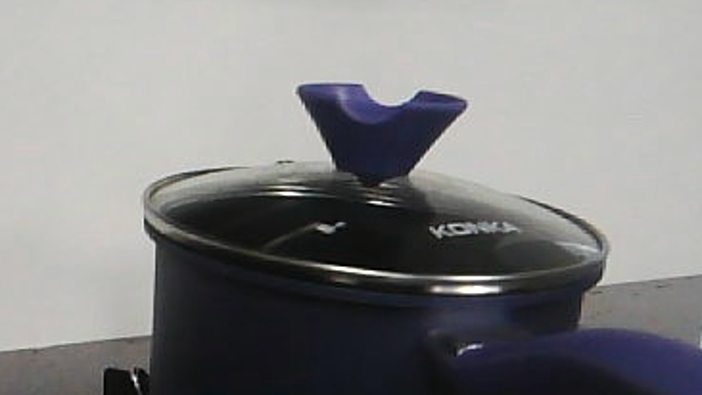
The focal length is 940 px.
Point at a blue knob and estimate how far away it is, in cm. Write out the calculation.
Location: (382, 129)
Edges: (373, 183), (381, 103)
Span in pixels = sqrt((381 - 373)^2 + (183 - 103)^2) = 80 px
True span: about 3.0 cm
Distance from the camera = focal length * true span / span in pixels = 940 * 3.0 / 80 = 35.2 cm
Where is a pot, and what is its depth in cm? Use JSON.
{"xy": [334, 378], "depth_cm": 29.4}
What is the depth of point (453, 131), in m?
0.691
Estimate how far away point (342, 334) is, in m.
0.290
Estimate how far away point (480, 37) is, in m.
0.677
